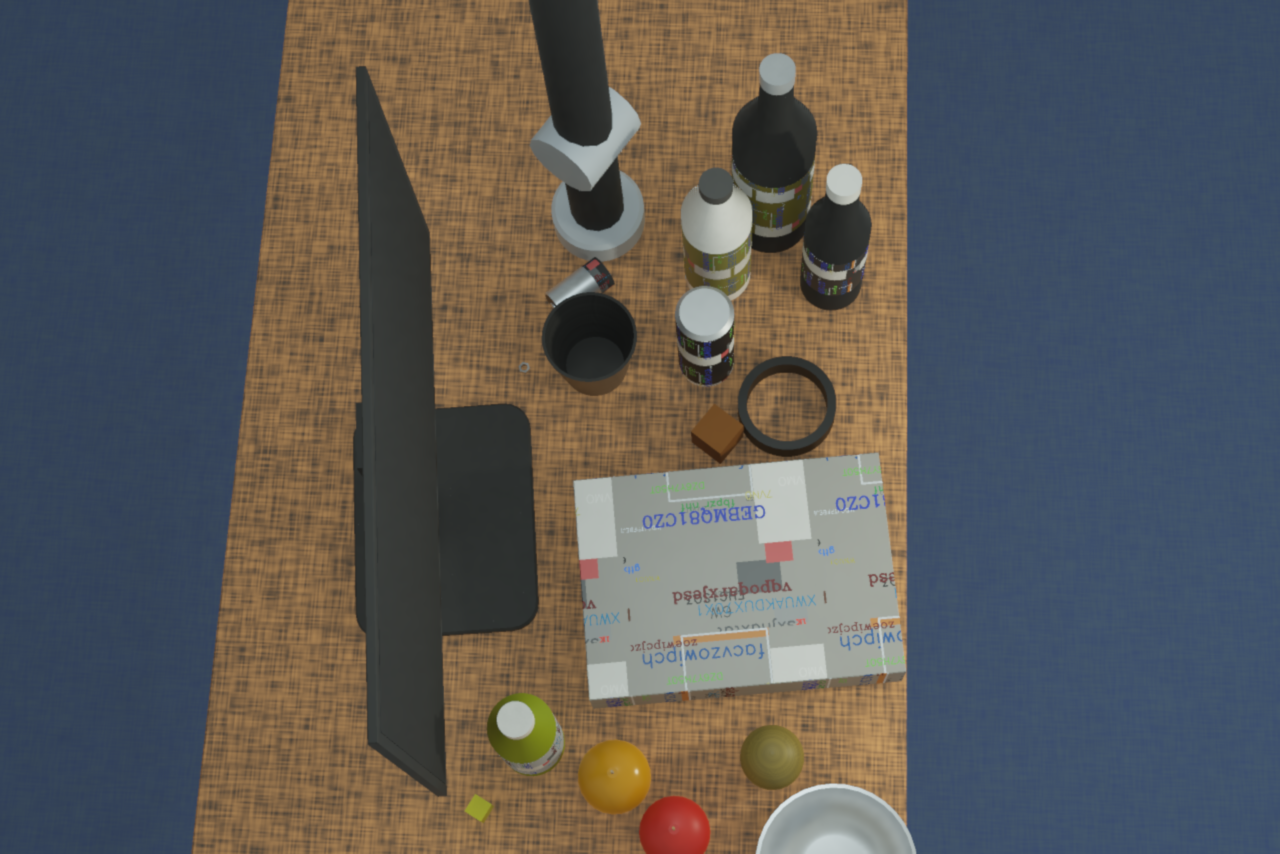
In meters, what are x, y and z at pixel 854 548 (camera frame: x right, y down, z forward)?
(0.193, 0.109, 1.674)

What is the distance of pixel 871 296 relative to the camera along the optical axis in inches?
70.82

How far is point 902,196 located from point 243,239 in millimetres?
1131

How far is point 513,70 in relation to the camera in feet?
6.204

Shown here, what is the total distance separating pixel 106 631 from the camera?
245.1cm

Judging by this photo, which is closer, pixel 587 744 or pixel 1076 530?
pixel 587 744

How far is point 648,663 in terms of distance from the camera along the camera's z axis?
165.1 cm

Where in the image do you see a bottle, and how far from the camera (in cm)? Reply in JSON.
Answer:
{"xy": [526, 734], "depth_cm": 154.7}

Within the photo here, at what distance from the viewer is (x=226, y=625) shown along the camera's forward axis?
1.730 m

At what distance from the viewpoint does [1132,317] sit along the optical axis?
99.03 inches

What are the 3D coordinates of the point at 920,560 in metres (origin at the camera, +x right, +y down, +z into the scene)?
(0.367, 0.174, 2.428)

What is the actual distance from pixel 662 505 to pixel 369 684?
0.457m

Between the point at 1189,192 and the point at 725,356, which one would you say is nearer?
the point at 725,356

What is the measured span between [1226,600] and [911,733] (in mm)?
444

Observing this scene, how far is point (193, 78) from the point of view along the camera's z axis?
269.3 cm

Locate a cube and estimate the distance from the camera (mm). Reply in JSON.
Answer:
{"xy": [479, 808], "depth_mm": 1651}

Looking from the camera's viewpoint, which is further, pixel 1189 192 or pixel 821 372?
pixel 1189 192

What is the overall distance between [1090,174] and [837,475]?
3.503 ft

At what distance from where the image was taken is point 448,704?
1698mm
